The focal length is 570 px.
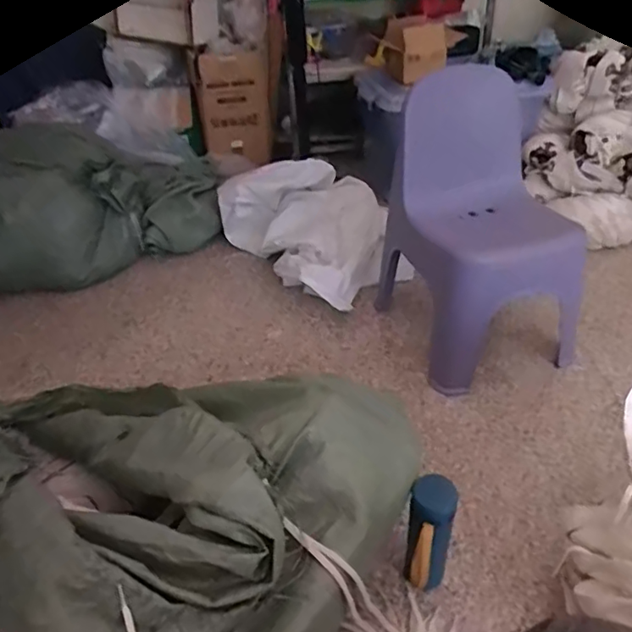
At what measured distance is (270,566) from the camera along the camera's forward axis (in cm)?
58.7

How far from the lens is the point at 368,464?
0.716 metres

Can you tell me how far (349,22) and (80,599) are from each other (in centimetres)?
196.9

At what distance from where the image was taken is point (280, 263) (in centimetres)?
147.0

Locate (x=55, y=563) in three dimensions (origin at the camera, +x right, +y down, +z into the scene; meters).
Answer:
(-0.262, 0.250, 0.575)

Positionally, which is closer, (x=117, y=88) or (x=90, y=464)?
(x=90, y=464)

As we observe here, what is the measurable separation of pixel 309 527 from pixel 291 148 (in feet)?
4.905

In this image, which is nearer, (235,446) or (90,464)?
(235,446)

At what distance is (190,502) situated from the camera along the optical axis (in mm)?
615

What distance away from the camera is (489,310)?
118.1cm

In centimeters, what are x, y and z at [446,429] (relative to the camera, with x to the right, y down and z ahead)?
(25.8, 22.5, 112.5)

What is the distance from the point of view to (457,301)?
1.186 meters

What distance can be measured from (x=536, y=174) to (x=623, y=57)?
0.383m

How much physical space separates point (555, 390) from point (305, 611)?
0.769 meters

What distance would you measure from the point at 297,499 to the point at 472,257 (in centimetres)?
67.4

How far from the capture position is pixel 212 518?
606 mm

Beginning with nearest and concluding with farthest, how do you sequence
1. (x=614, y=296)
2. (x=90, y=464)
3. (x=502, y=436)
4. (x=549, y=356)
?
(x=90, y=464) < (x=502, y=436) < (x=549, y=356) < (x=614, y=296)

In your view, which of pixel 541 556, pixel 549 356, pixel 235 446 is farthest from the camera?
pixel 549 356

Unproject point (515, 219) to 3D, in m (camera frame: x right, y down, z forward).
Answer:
(0.418, -0.201, 1.194)

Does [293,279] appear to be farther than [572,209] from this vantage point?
No

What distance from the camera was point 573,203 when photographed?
1629 mm

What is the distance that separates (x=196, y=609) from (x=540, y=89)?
66.91 inches

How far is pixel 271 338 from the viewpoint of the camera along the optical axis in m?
1.344
